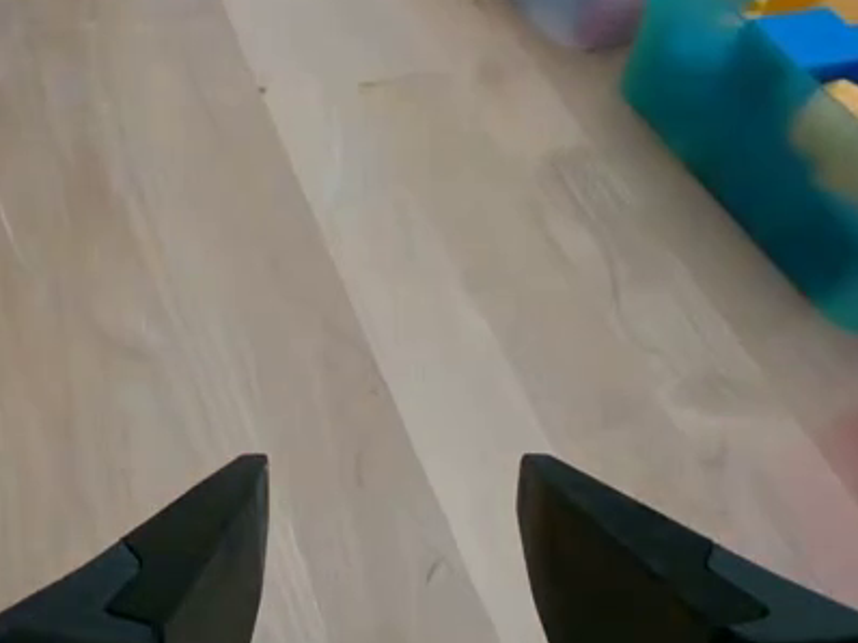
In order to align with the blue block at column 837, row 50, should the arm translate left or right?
Should be right.

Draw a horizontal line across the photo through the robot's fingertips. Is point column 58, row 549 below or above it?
In the photo, point column 58, row 549 is below the robot's fingertips.

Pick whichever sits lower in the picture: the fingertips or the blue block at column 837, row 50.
In the picture, the fingertips appear lower than the blue block at column 837, row 50.

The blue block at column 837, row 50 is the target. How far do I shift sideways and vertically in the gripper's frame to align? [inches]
You'd move 7.2 in right and 2.9 in up.

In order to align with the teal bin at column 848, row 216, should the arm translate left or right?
Should be right.

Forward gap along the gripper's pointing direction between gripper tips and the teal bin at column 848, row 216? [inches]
About 6.4 in.

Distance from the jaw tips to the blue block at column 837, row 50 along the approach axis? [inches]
Looks like 7.6 in.

